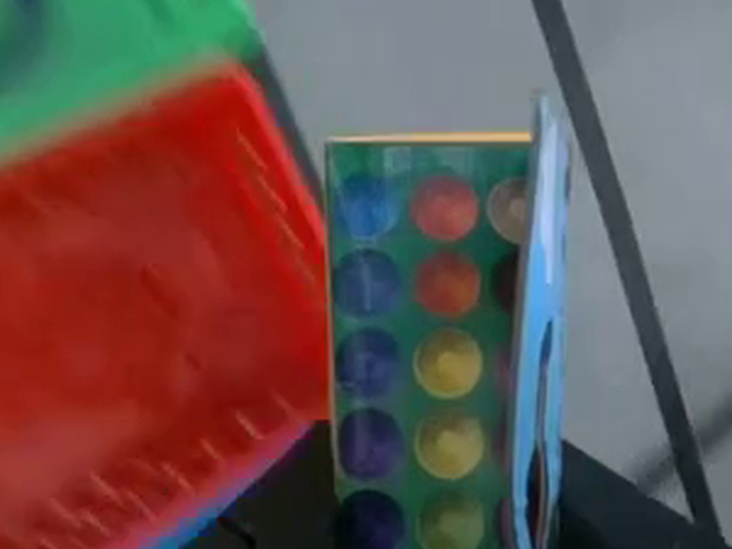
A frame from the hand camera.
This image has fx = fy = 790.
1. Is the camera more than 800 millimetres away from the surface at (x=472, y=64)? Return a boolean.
True
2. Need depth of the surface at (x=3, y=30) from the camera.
262 millimetres.
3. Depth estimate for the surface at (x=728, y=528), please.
1796 millimetres.
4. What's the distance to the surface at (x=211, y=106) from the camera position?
255 millimetres.
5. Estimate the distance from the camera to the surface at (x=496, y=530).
79 millimetres.
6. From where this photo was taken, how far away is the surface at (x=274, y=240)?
269 millimetres.
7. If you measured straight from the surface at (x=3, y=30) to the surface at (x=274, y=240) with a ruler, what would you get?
112 millimetres.
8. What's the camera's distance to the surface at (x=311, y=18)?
1336 millimetres.
